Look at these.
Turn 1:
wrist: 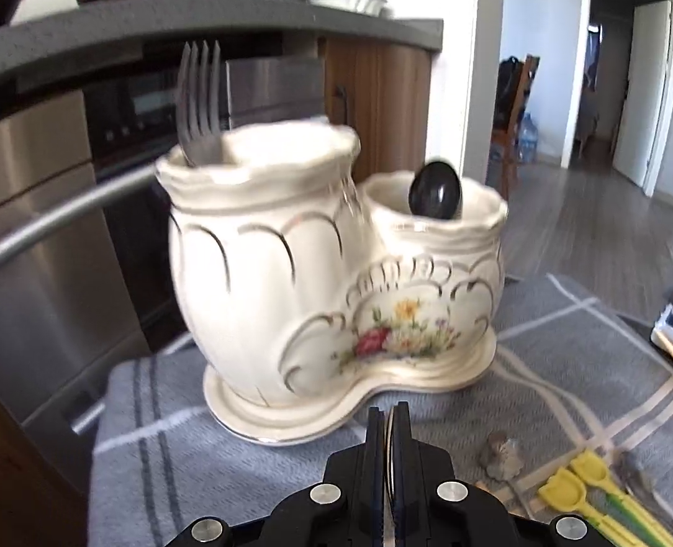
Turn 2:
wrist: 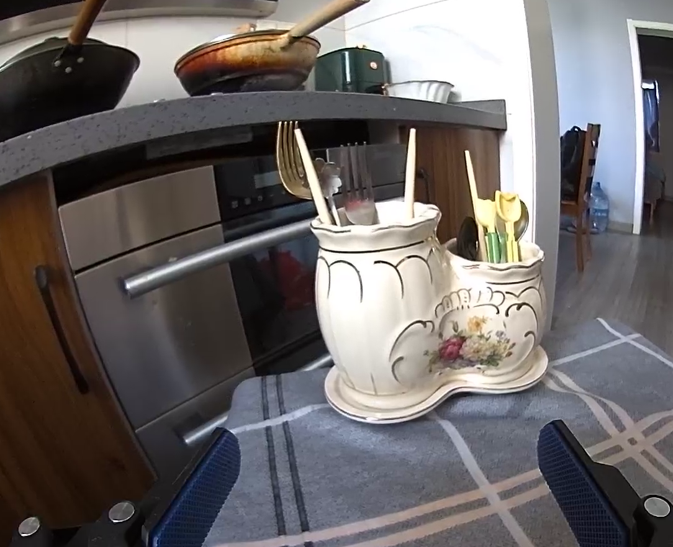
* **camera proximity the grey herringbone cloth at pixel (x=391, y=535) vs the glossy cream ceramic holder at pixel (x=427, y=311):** grey herringbone cloth
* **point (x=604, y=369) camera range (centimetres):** 27.8
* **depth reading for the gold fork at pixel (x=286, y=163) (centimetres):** 26.2
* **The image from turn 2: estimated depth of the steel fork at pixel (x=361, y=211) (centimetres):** 27.8
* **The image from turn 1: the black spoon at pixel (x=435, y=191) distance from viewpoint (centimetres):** 21.1
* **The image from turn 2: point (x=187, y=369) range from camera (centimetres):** 46.5
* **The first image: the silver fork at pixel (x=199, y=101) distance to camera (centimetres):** 15.2
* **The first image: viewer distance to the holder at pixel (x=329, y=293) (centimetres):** 14.9
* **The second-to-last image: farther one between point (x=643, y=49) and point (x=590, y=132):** point (x=590, y=132)
